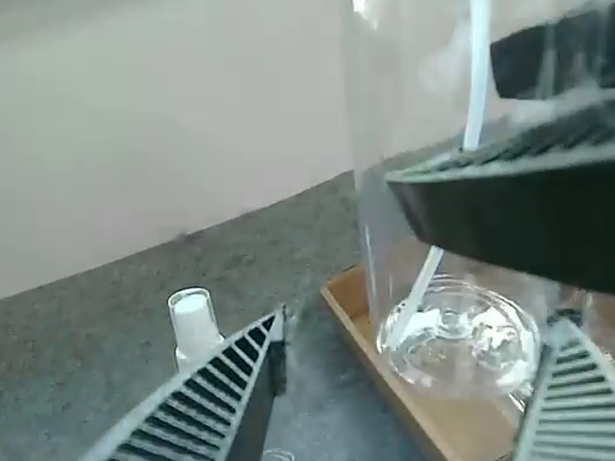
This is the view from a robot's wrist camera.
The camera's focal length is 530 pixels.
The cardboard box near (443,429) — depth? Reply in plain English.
From the viewpoint of this photo, the cardboard box near (443,429) is 293 millimeters away.

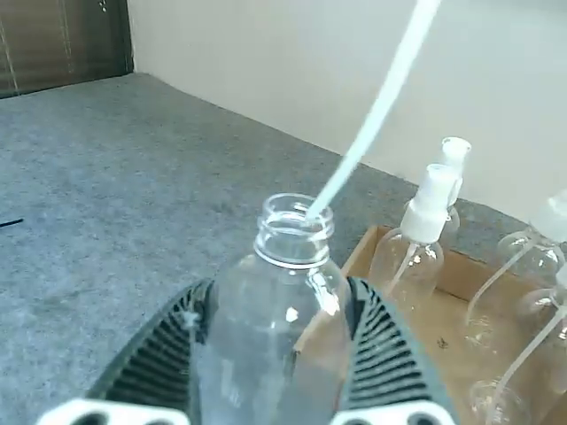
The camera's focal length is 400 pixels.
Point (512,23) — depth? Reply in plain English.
From the viewpoint of this photo, point (512,23) is 379 millimeters away.

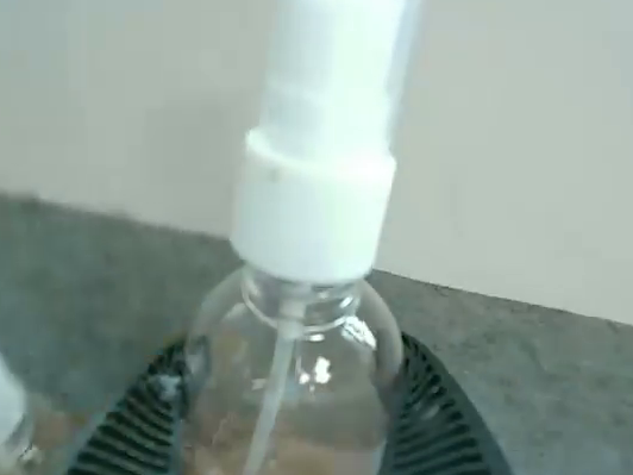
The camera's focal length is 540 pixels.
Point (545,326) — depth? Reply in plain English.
From the viewpoint of this photo, point (545,326) is 310 millimeters away.

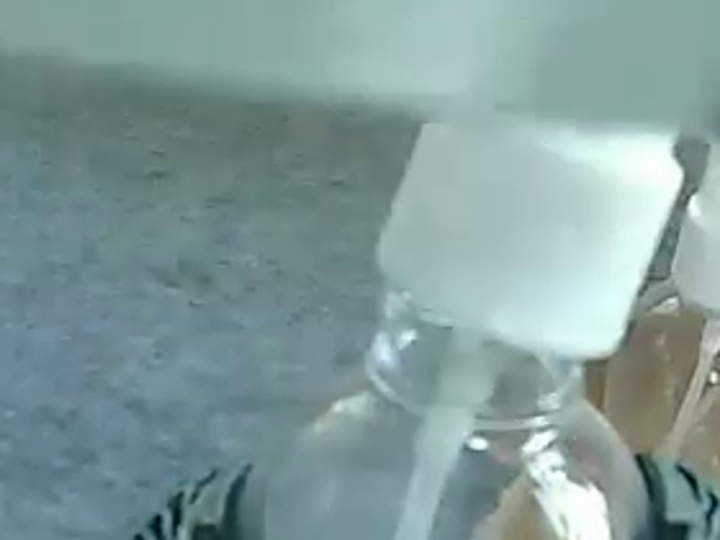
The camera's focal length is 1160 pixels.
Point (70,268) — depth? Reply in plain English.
From the viewpoint of this photo, point (70,268) is 418 millimeters away.

